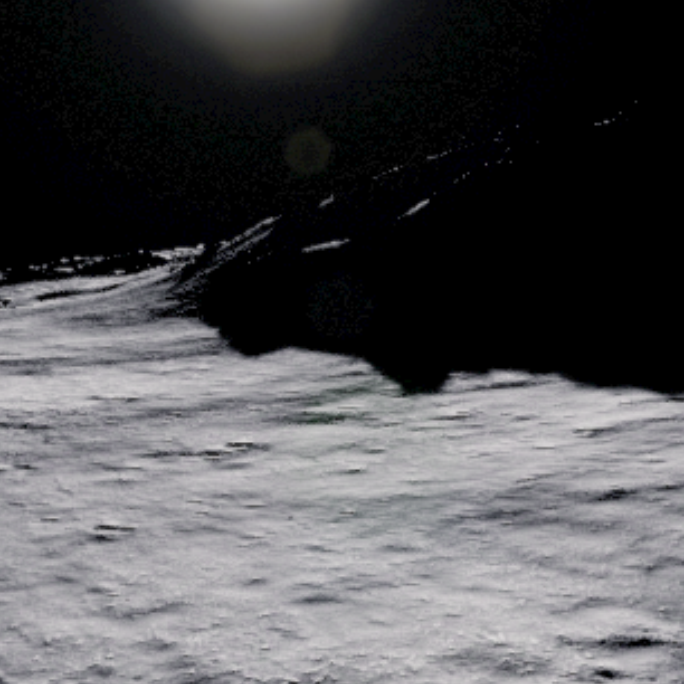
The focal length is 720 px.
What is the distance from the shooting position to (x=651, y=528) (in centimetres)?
1243

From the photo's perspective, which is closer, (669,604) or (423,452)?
(669,604)

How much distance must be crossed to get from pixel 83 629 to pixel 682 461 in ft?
37.3

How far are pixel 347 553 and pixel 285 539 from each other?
4.33ft

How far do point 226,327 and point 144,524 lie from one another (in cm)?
3266

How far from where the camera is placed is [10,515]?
50.6 ft

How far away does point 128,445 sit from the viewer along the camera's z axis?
20.7m

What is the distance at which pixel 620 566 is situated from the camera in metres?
11.4

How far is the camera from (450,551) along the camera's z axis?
12.5 meters

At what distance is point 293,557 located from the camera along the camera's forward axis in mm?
12580

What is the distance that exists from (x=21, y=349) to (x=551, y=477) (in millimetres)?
39442

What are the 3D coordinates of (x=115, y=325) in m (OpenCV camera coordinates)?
(-17.35, -1.51, 54.49)

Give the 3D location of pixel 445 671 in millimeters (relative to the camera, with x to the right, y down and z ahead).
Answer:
(1182, 3724, 9142)

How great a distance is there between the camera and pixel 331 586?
1146 centimetres

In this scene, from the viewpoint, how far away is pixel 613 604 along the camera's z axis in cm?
1044

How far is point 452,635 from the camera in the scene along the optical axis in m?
9.90

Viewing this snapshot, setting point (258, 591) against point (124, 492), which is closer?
point (258, 591)

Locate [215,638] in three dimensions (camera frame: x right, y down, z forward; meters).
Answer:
(-1.69, 3.78, 10.16)

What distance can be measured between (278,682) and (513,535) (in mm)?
5209

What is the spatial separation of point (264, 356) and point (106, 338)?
17806mm

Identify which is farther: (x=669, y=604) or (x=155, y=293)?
(x=155, y=293)

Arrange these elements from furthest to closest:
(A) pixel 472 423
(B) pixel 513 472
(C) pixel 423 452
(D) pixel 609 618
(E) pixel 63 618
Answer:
1. (A) pixel 472 423
2. (C) pixel 423 452
3. (B) pixel 513 472
4. (E) pixel 63 618
5. (D) pixel 609 618

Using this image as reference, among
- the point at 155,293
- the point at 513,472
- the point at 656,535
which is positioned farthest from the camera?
the point at 155,293
